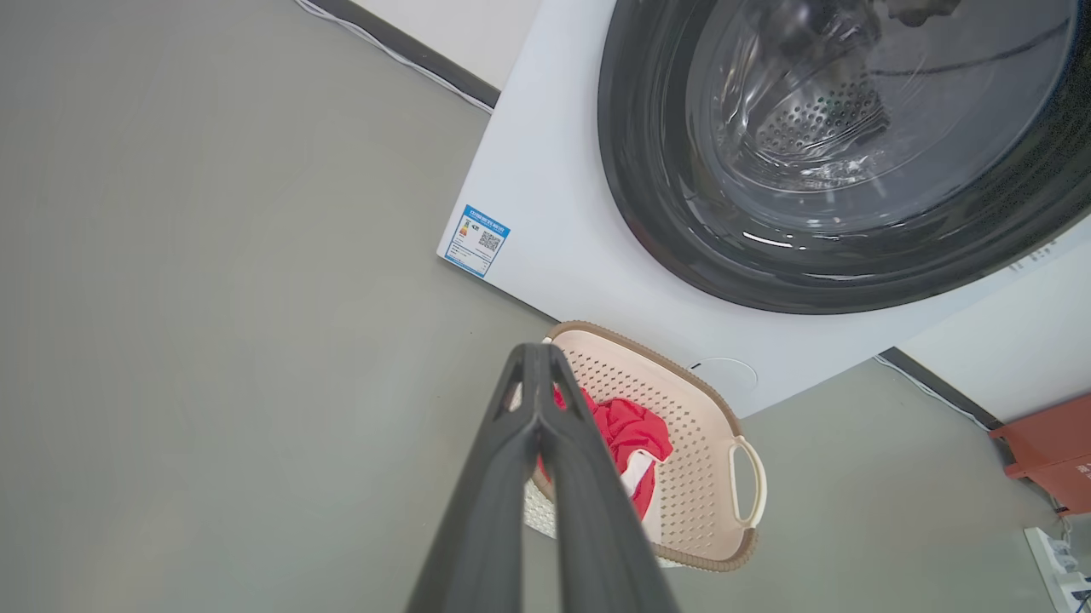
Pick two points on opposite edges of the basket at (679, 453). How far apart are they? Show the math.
Real span ≈ 30.2 cm
Endpoints: (619, 335), (738, 567)
Apparent span = √((738 - 619)² + (567 - 335)²) = 261 px
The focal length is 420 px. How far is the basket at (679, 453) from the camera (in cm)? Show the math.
Depth = focal length · real span / apparent span = 420 · 30.2 / 261 = 48.6 cm
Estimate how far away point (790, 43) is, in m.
0.418
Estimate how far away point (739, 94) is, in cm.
45.7
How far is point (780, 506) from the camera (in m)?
0.766
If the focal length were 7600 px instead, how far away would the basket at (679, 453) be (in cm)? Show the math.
Depth = focal length · real span / apparent span = 7600 · 30.2 / 261 = 879.4 cm
